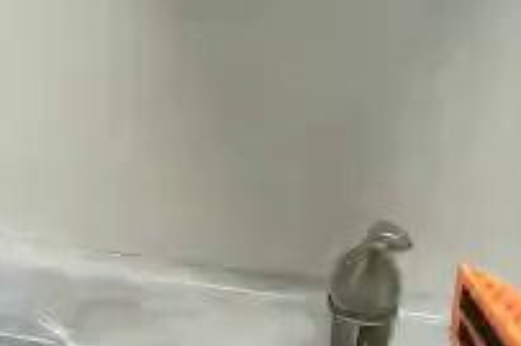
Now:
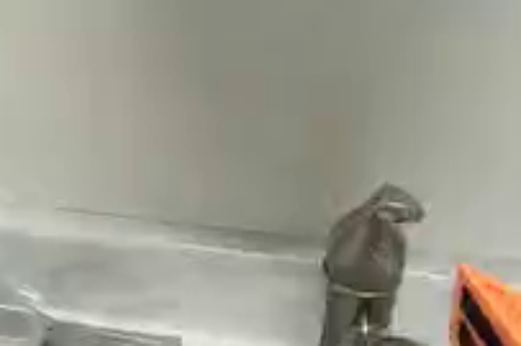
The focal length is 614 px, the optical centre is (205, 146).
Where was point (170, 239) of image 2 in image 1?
[188, 278]
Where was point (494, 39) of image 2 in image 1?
[477, 101]
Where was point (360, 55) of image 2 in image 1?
[361, 113]
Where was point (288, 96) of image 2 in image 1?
[298, 148]
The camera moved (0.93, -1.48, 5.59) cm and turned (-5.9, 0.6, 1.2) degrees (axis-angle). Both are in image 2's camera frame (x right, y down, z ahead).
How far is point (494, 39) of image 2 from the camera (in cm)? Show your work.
Same point in image 1: (477, 101)
Lens distortion: small
With the camera's turn undone = (477, 101) rotated by (5.9, -0.6, -1.2) degrees = (471, 31)
Shift in x = 471 - 494 = -23 px
Pixels from centre = 471 - 205 = 266 px
Depth = (focal length * move right - pixels from centre * move ahead) / shift = (614 * 0.93 - 266 * 5.59) / (-23) = (571.02 - 1486.94) / (-23) = -915.92 / (-23) = 39.8 cm
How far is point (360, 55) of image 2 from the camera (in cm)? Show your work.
Same point in image 1: (361, 113)
Lens distortion: small
With the camera's turn undone = (361, 113) rotated by (5.9, -0.6, -1.2) degrees = (354, 46)
Shift in y = 46 - 55 = -9 px, too small to triangulate
Depth by eye ≈ 42.0 cm
